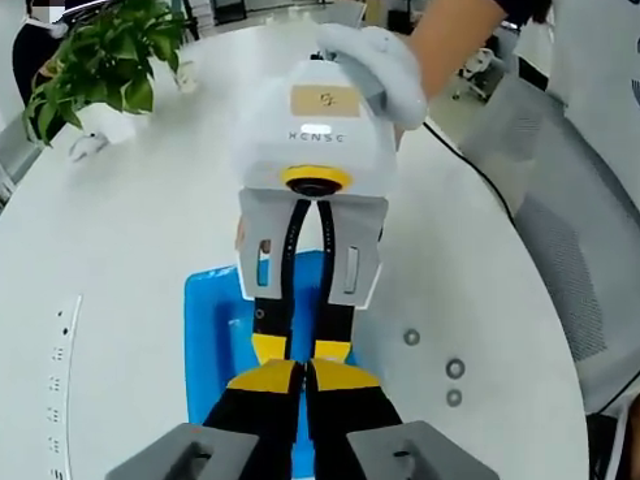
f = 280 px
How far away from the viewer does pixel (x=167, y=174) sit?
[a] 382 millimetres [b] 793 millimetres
a
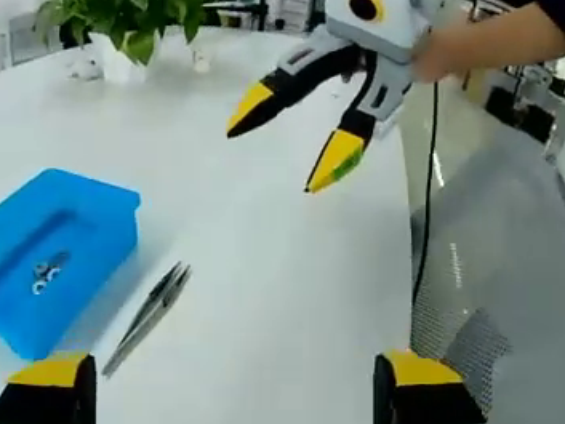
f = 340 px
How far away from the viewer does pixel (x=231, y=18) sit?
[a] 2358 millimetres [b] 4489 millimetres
a
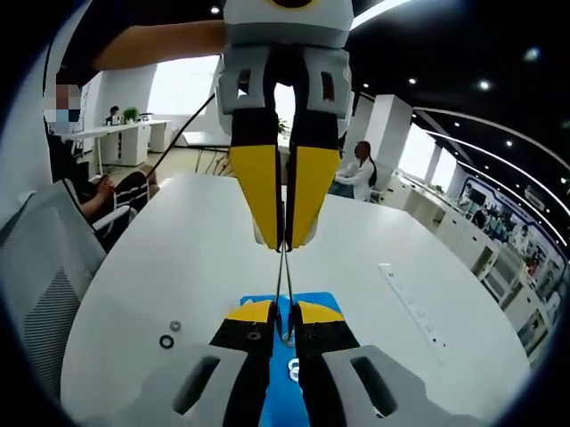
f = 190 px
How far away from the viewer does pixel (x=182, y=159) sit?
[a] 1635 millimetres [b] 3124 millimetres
b
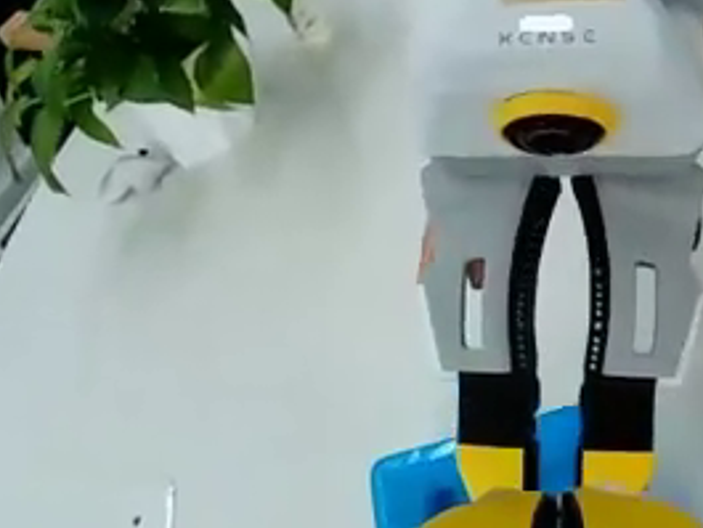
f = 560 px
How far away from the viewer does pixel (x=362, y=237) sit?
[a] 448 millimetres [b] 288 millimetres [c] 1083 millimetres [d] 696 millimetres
a
